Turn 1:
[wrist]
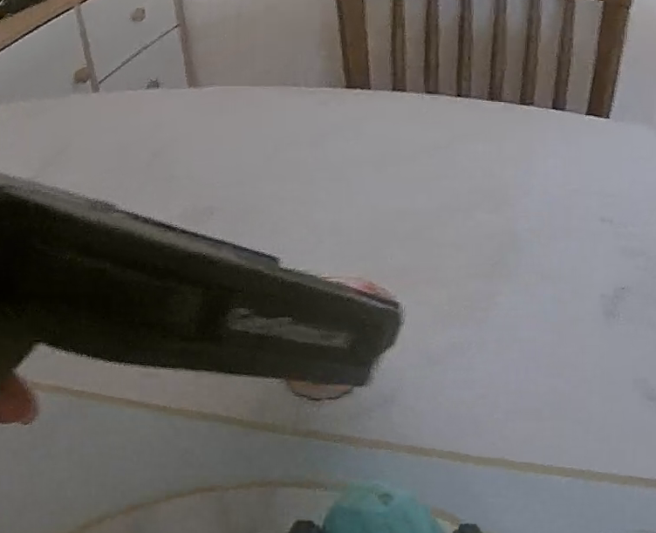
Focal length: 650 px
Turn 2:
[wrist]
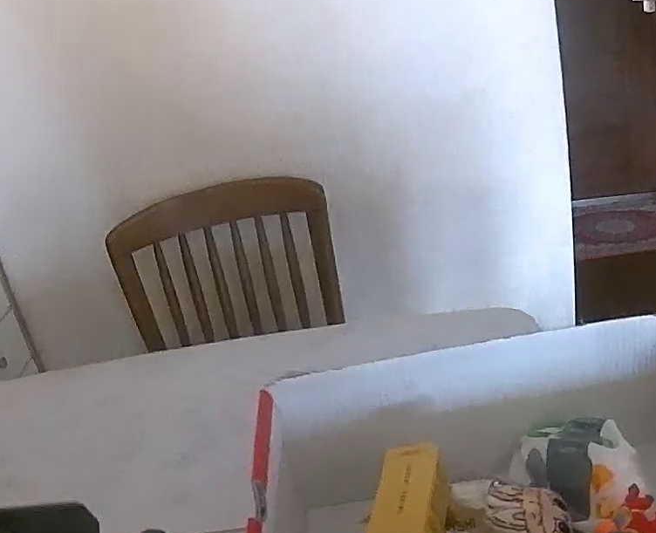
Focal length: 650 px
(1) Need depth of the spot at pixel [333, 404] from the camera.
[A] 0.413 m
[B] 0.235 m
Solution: [A]
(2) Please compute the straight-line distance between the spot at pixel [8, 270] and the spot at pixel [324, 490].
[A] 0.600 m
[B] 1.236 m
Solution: [B]
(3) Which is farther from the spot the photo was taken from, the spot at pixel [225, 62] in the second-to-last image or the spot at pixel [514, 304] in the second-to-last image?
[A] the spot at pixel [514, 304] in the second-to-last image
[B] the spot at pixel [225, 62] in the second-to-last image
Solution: [B]
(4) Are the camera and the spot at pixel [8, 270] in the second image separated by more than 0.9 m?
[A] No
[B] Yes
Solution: [B]
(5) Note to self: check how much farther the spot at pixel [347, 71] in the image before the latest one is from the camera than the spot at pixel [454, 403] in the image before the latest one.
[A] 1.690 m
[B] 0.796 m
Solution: [B]
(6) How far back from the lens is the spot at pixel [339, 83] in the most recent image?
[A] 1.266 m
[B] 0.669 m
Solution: [A]
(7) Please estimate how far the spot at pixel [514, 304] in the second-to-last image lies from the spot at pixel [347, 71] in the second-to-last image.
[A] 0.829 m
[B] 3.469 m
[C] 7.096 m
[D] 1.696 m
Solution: [A]
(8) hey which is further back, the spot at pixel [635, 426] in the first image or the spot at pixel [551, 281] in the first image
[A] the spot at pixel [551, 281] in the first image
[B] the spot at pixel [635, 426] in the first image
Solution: [A]
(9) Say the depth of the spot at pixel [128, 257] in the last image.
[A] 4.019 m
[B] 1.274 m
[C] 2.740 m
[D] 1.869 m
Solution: [B]
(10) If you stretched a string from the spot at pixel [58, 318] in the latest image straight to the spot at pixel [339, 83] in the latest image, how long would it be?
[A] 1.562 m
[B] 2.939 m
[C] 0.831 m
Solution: [C]
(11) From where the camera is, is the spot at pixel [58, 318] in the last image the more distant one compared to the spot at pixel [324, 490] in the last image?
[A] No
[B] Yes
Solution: [B]
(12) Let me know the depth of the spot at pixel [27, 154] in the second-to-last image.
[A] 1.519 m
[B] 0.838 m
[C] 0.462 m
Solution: [C]
